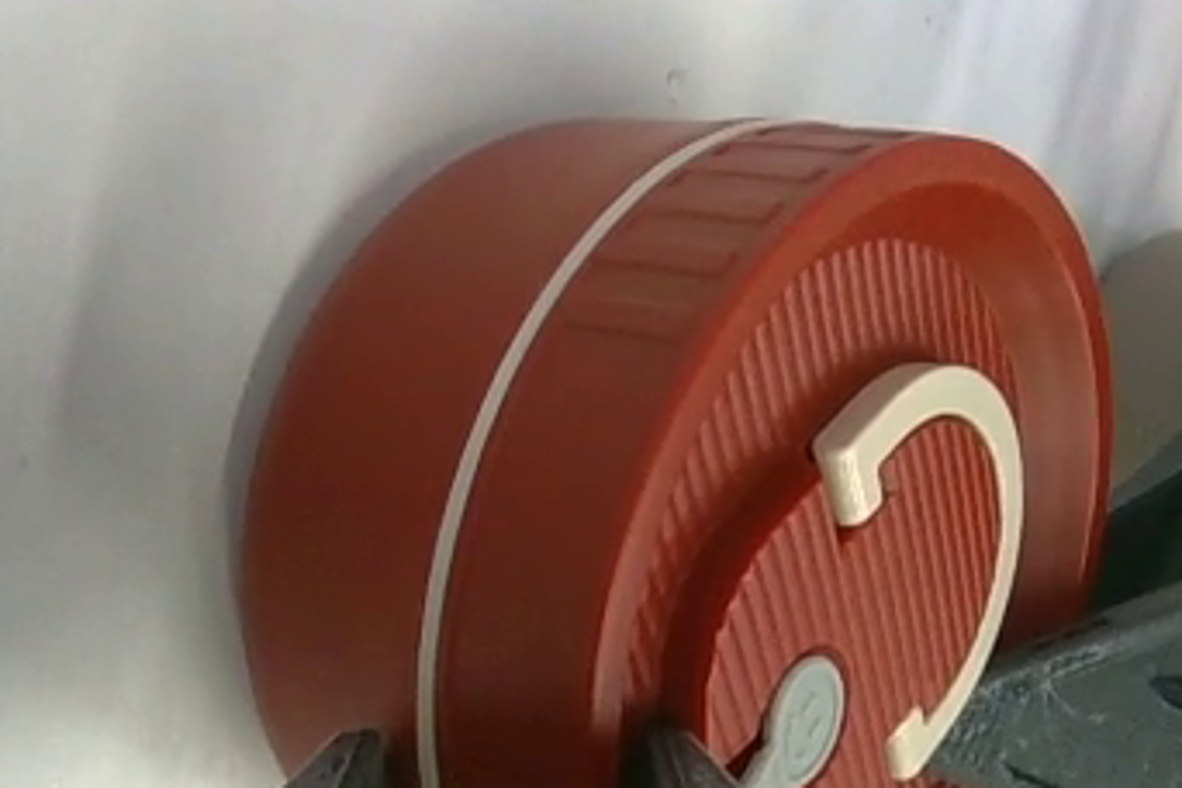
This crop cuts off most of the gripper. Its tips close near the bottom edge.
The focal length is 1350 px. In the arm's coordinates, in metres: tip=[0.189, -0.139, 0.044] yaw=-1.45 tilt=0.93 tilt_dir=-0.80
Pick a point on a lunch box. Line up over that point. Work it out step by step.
Lunch box: pixel (578, 447)
Where the gripper would land: (271, 650)
Offset right in the picture ≈ 0.001 m
Offset up in the picture ≈ 0.036 m
Picture right, in the arm's axes = (cos(yaw), sin(yaw)) = (cos(-1.45), sin(-1.45)) = (0.121, -0.993)
Picture up, in the arm's axes = (-sin(yaw), cos(yaw)) = (0.993, 0.121)
Move = offset right * picture right + offset up * picture up = 0.001 * (0.121, -0.993) + 0.036 * (0.993, 0.121) = (0.036, 0.003) m
Goal = tip + move = (0.189, -0.139) + (0.036, 0.003) = (0.225, -0.136) m
Distance to move = sqrt(0.036^2 + 0.003^2) = 0.036 m
Lined up already (within 0.02 m)? 0.036 >= 0.02, so no
